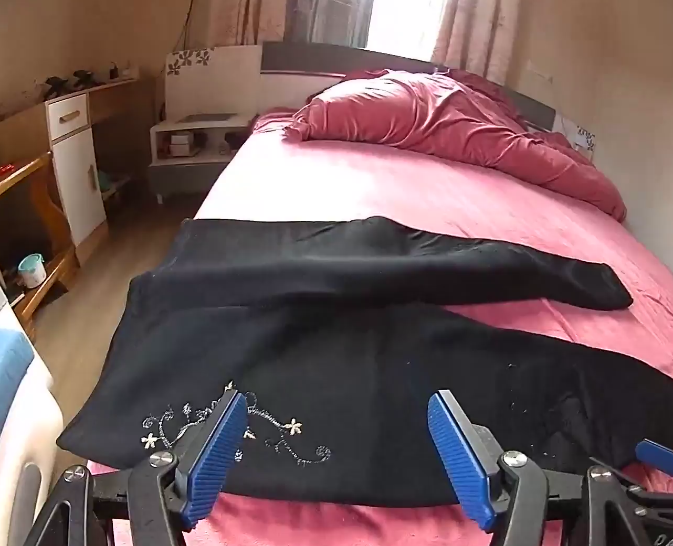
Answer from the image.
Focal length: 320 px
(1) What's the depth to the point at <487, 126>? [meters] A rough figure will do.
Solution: 1.07 m
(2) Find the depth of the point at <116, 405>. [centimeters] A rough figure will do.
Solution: 23 cm
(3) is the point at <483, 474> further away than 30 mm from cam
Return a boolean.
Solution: True
